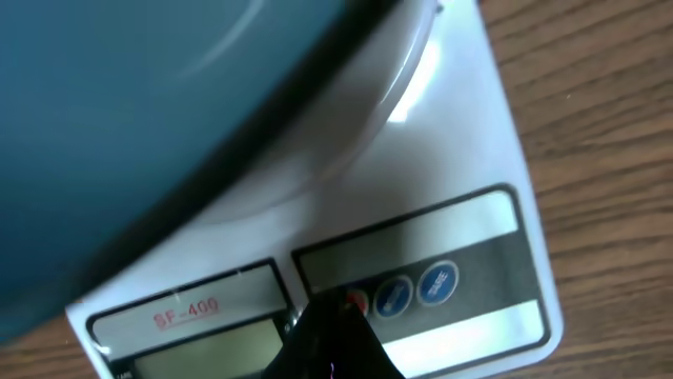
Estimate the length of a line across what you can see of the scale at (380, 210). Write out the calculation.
Physical size ≈ 13.3 cm
Opposite edges: (106, 283), (525, 166)
Apparent size = √((525 - 106)² + (283 - 166)²) = 435 px
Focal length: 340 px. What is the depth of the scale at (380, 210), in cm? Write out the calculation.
Depth = focal length · physical size / apparent size = 340 · 13.3 / 435 = 10.4 cm
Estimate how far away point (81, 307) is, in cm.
11.1
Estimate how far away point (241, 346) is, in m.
0.110
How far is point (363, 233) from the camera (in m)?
0.101
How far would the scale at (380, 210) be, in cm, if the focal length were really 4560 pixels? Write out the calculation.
Depth = focal length · physical size / apparent size = 4560 · 13.3 / 435 = 139.4 cm
